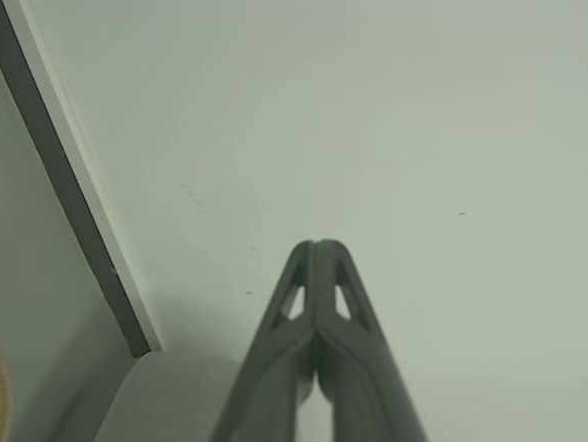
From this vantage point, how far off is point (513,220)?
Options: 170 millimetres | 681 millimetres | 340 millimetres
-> 681 millimetres
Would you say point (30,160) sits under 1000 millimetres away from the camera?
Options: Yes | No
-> Yes
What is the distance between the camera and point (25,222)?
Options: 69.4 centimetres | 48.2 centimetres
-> 69.4 centimetres
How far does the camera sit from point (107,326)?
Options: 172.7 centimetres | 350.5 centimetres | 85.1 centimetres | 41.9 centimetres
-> 85.1 centimetres
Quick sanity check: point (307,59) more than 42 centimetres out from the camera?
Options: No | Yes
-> Yes
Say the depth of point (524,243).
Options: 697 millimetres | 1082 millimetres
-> 697 millimetres
